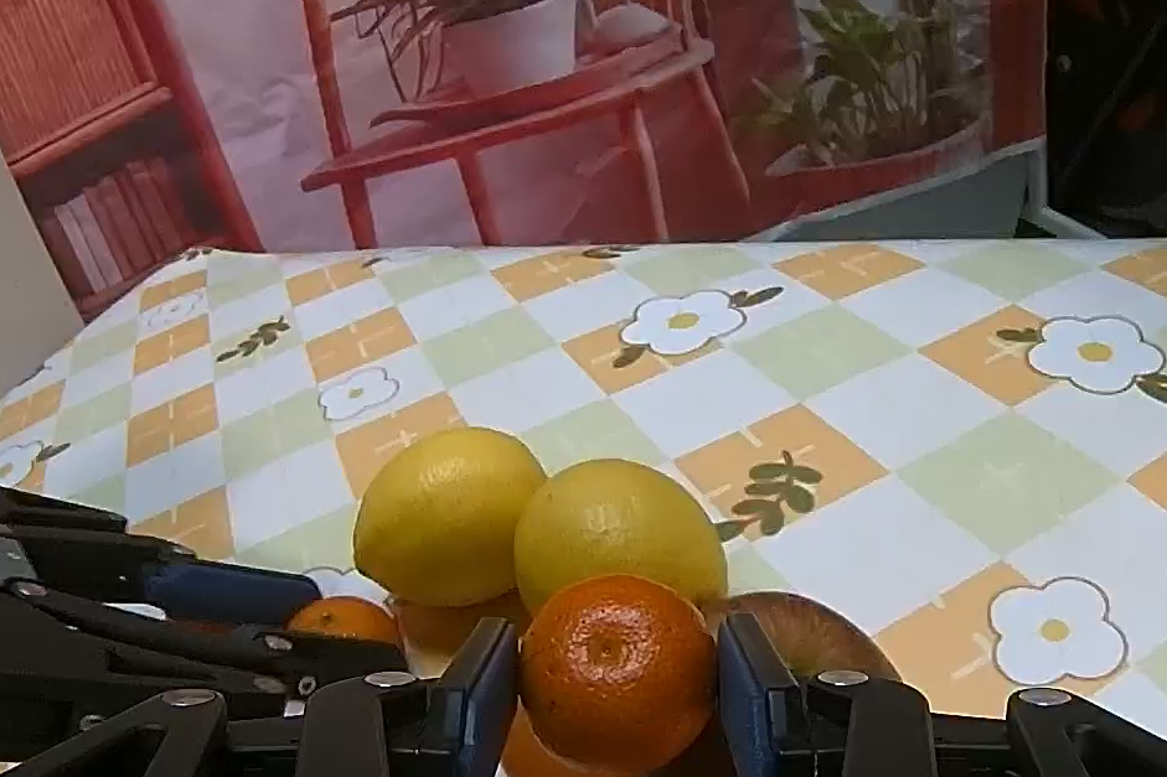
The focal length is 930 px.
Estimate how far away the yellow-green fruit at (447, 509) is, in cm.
29.3
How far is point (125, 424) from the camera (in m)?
0.468
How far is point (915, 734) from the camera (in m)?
0.084
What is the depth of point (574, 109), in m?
0.953
